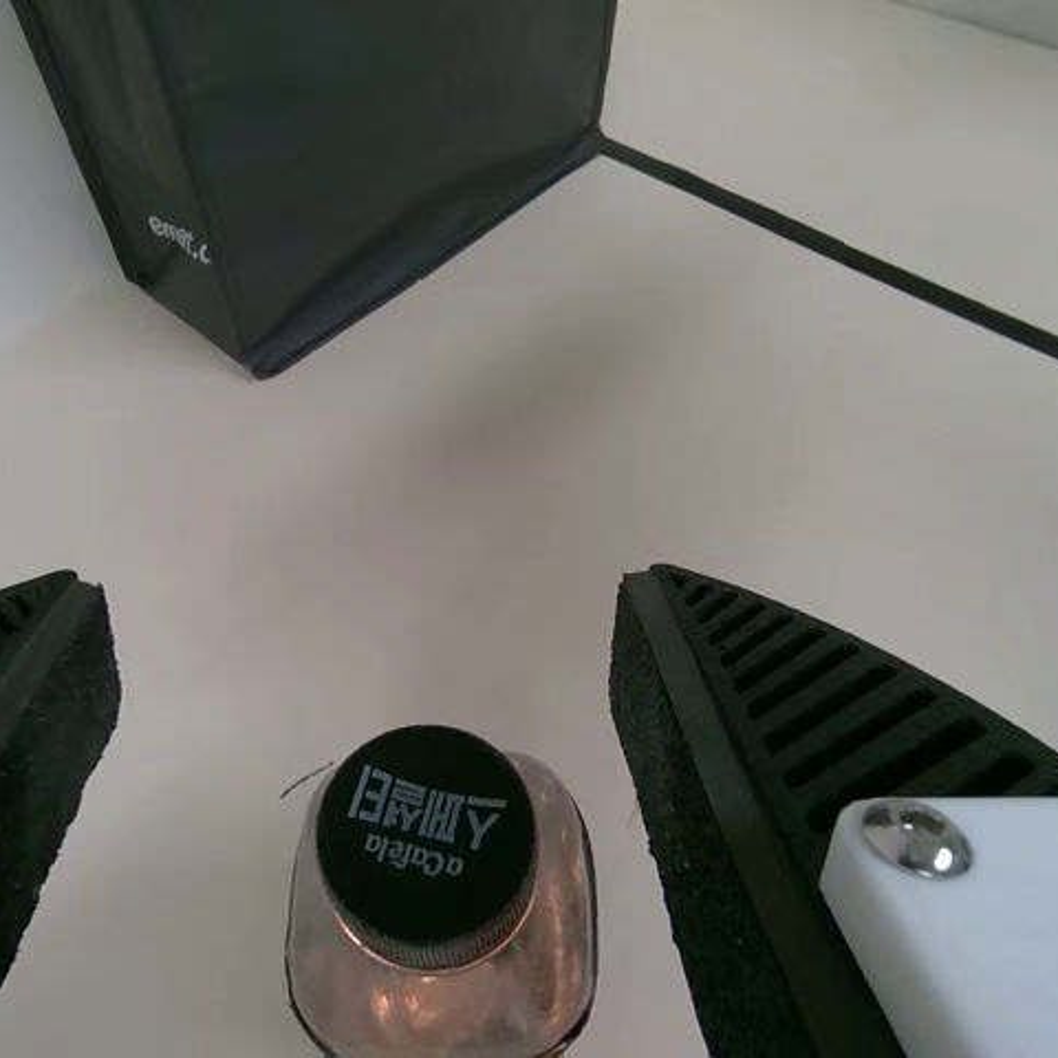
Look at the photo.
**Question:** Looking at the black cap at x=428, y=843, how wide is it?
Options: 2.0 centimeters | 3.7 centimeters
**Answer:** 3.7 centimeters

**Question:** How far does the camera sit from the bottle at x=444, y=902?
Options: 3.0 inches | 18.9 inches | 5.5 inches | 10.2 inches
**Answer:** 5.5 inches

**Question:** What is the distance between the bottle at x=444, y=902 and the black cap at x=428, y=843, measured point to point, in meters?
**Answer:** 0.010 meters.

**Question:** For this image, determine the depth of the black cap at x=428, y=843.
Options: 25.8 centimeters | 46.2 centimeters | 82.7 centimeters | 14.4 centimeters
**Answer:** 14.4 centimeters

